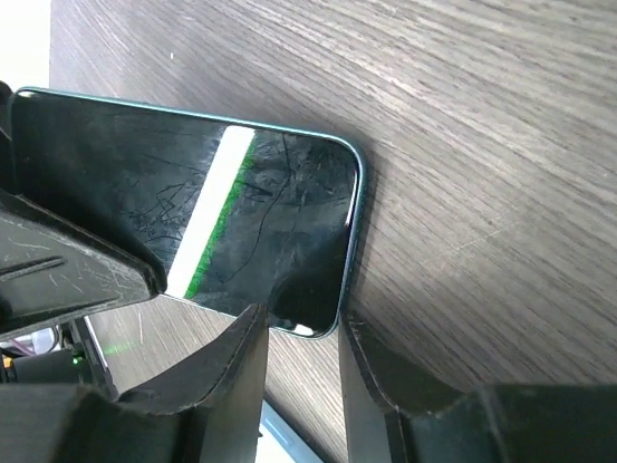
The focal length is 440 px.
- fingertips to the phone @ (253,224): 4 centimeters
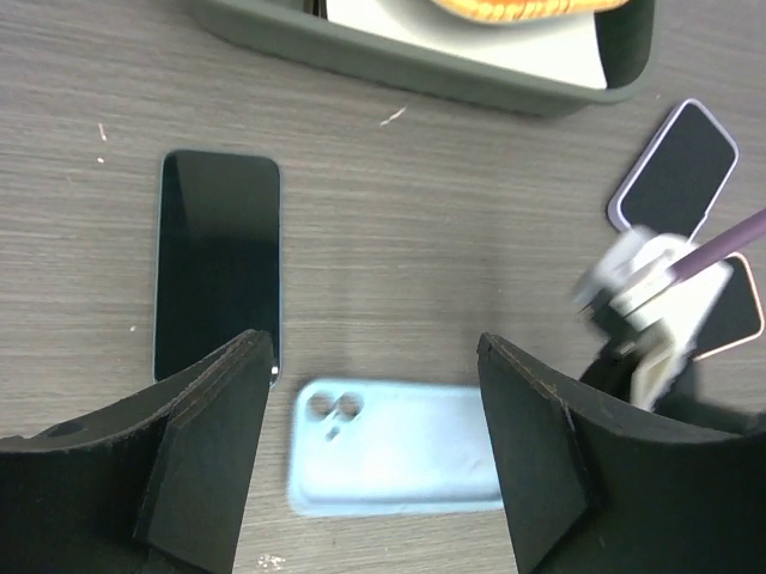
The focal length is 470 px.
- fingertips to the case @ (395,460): 18 centimeters
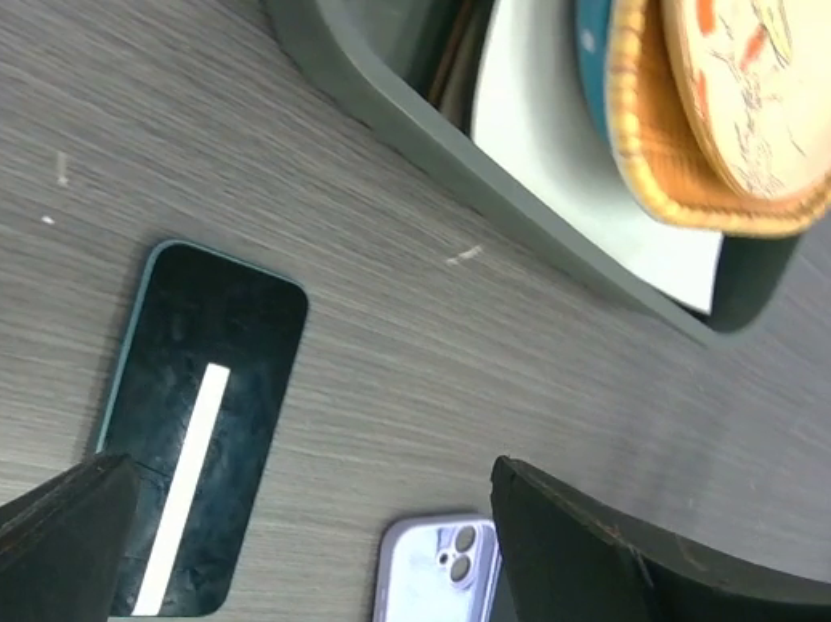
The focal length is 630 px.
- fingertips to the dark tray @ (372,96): 13 centimeters
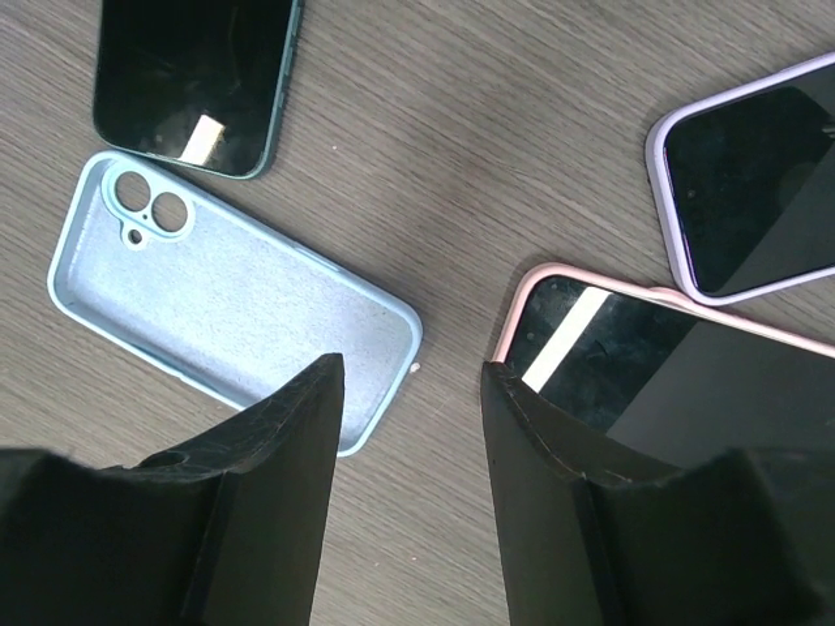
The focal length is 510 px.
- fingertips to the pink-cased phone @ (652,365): 11 centimeters
